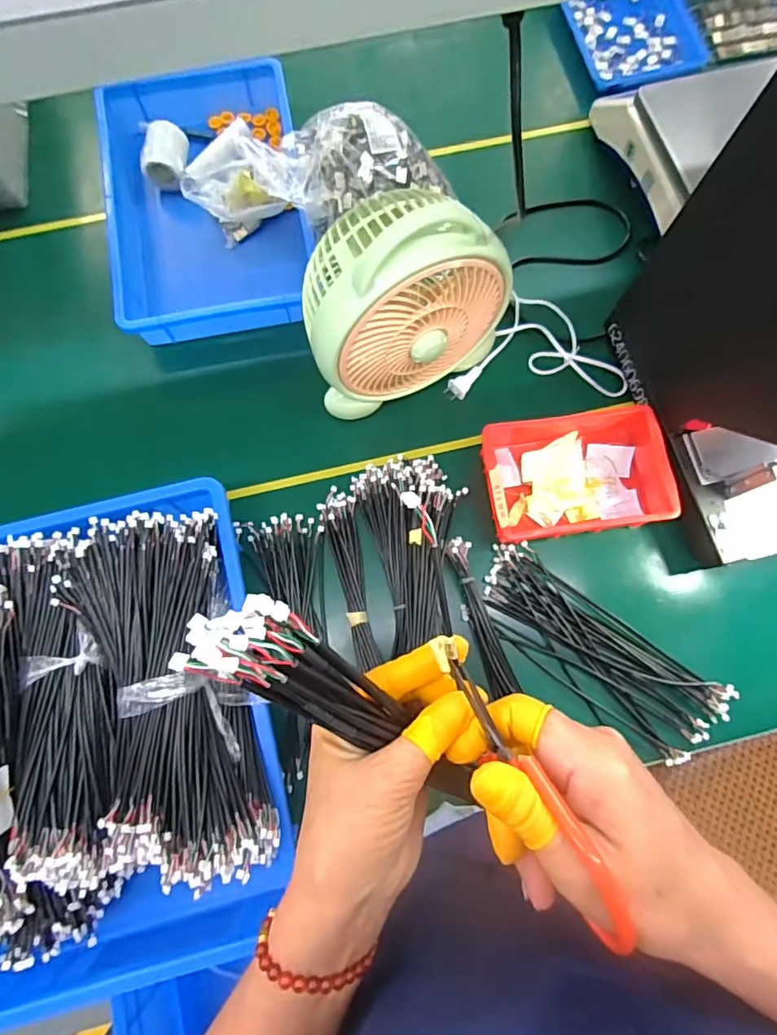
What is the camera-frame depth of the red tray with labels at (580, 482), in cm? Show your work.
Edges: (486, 487), (669, 460)
True size across the view ≈ 21.2 cm
Size in pixels = √((669 − 486)² + (487 − 460)²) = 185 px
Focal length ≈ 520 px
Distance from the camera = focal length × true size ÷ size in pixels = 520 × 21.2 ÷ 185 = 59.6 cm
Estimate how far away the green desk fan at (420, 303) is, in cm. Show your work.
Edges: (371, 196), (371, 415)
True size across the view ≈ 22.9 cm
Size in pixels = 415 − 196 = 219 px
Distance from the camera = focal length × true size ÷ size in pixels = 520 × 22.9 ÷ 219 = 54.4 cm
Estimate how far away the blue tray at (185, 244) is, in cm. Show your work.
Edges: (179, 74), (223, 335)
True size across the view ≈ 34.6 cm
Size in pixels = √((223 − 179)² + (335 − 74)²) = 265 px
Distance from the camera = focal length × true size ÷ size in pixels = 520 × 34.6 ÷ 265 = 67.9 cm
